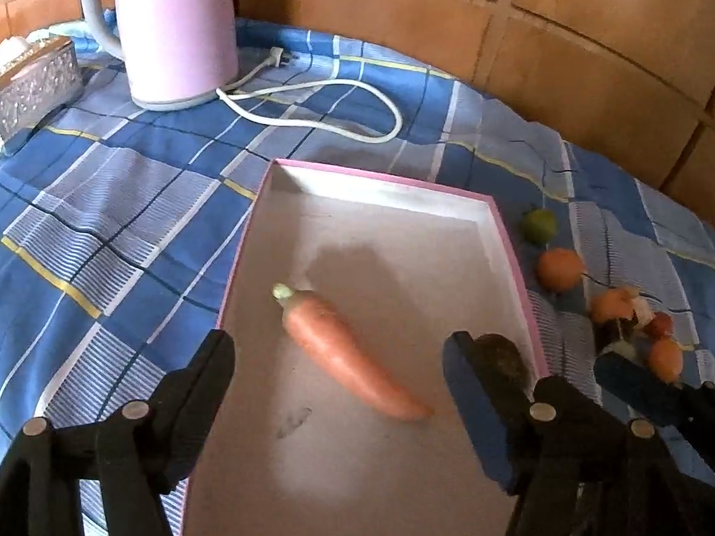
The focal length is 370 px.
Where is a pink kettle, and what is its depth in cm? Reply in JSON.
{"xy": [178, 8], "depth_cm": 31.3}
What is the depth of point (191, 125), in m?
0.363
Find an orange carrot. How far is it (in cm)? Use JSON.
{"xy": [347, 360], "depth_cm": 18.3}
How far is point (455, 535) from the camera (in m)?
0.141
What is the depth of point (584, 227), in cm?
33.6
